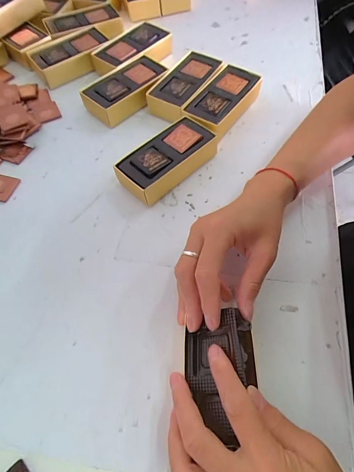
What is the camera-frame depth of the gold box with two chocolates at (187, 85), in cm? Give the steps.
Edge pixels: (204, 54), (155, 116)
Physical size across the line of sight: about 10.9 cm
Size in the image = sqrt((204 - 155)^2 + (116 - 54)^2) = 79 px
Focal length: about 310 px
Depth = focal length * physical size / size in the image = 310 * 10.9 / 79 = 42.8 cm
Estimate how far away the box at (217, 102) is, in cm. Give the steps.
Edge pixels: (248, 70), (201, 124)
Physical size across the line of sight: about 9.5 cm
Size in the image = sqrt((248 - 201)^2 + (124 - 70)^2) = 72 px
Depth = focal length * physical size / size in the image = 310 * 9.5 / 72 = 40.9 cm
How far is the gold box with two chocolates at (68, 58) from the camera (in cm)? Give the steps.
Edge pixels: (36, 72), (108, 39)
Physical size across the line of sight: about 11.8 cm
Size in the image = sqrt((108 - 36)^2 + (72 - 39)^2) = 79 px
Depth = focal length * physical size / size in the image = 310 * 11.8 / 79 = 46.3 cm
